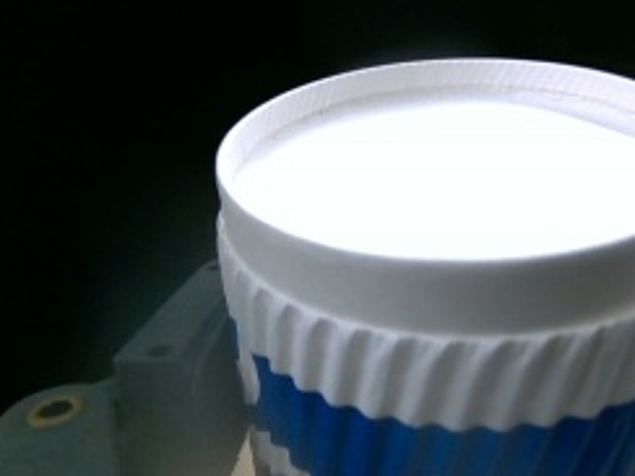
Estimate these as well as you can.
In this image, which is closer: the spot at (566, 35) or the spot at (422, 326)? the spot at (422, 326)
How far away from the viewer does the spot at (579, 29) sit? approx. 1.31 m
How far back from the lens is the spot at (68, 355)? approx. 1.41 m
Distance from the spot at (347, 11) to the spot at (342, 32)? approx. 0.04 m
